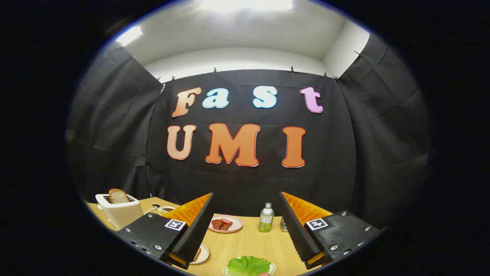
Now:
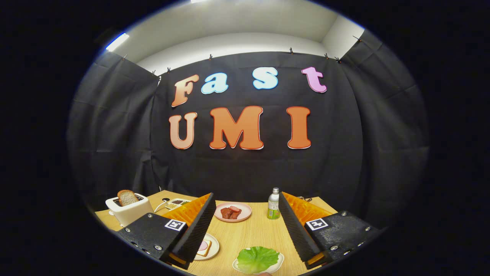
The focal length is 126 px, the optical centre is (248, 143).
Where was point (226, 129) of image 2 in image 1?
[222, 144]
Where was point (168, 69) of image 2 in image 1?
[173, 77]
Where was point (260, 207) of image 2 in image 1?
[251, 221]
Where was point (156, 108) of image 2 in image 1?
[156, 116]
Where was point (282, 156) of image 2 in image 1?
[276, 174]
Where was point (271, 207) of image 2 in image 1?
[263, 220]
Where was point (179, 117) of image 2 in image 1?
[178, 128]
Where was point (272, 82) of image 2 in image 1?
[271, 101]
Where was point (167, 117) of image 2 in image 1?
[166, 126]
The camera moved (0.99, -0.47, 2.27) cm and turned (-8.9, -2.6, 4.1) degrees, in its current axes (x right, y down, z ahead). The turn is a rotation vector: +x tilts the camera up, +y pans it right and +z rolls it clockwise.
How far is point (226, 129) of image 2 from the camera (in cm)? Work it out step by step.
Same point in image 1: (222, 144)
Lens distortion: small
With the camera's turn undone = (222, 144) rotated by (8.9, 2.6, -4.1) degrees = (227, 126)
Shift in y = 126 − 129 = -3 px, too small to triangulate
Depth ≈ 86.0 cm
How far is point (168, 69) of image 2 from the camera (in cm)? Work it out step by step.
Same point in image 1: (173, 77)
Lens distortion: too large to triangulate
Depth ≈ 114.0 cm
